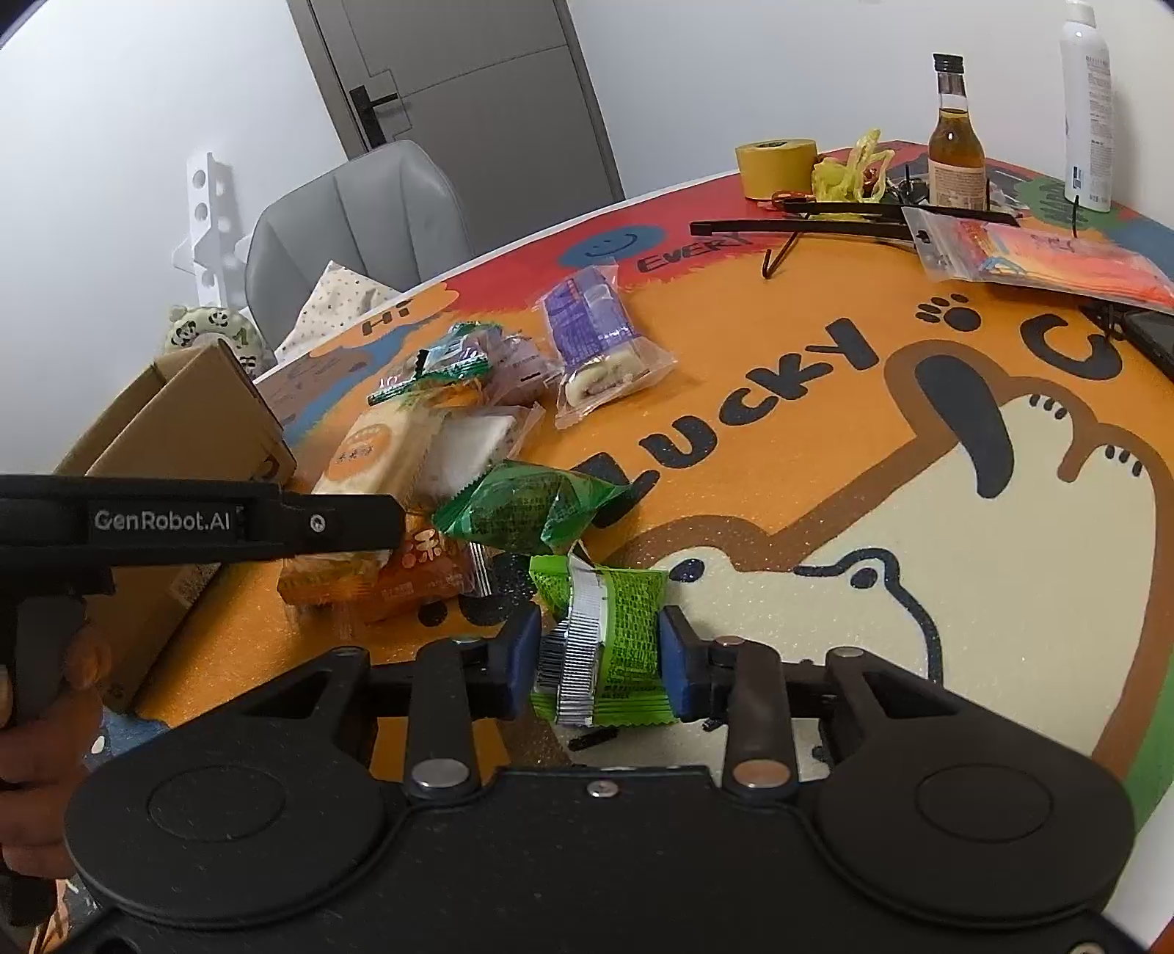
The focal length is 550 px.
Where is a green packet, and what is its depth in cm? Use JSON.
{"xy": [523, 508], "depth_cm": 18.7}
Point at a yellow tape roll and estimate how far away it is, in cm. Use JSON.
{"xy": [772, 166], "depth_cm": 42.3}
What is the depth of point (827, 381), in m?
0.24
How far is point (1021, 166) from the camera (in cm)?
46.8
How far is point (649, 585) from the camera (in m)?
0.14
